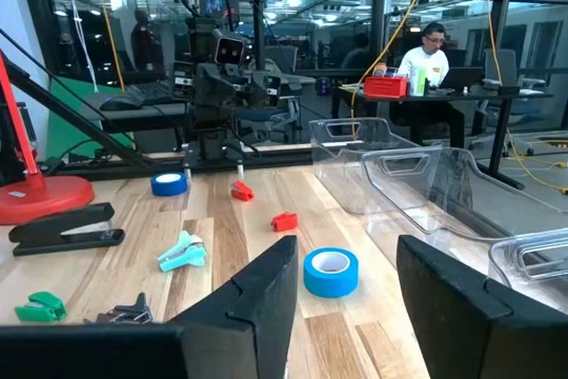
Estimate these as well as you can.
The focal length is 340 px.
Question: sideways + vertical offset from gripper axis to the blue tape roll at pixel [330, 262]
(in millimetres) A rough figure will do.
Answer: 3 mm to the right, then 154 mm down

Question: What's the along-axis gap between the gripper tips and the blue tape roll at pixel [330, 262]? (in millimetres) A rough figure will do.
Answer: 236 mm

